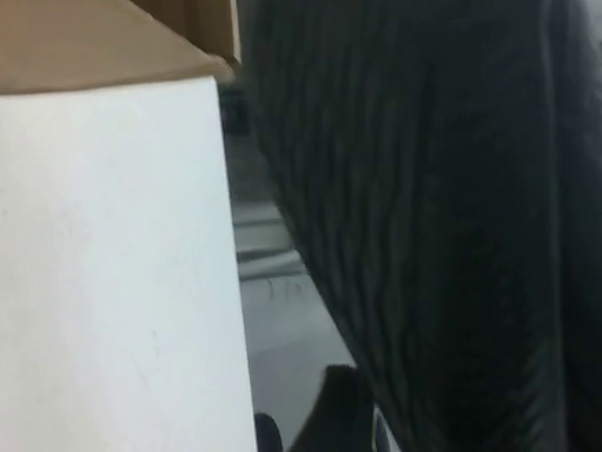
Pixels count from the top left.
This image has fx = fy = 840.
Question: Point (258, 314) — depth? Round it. Spell it out.
Answer: One hundred one inches

Question: How far away does point (319, 342) sit from the point where this was shot? Round it. Spell it out.
Answer: One hundred inches

Question: Depth reading at point (17, 288)? Round it. Spell it out.
Answer: Seventeen inches

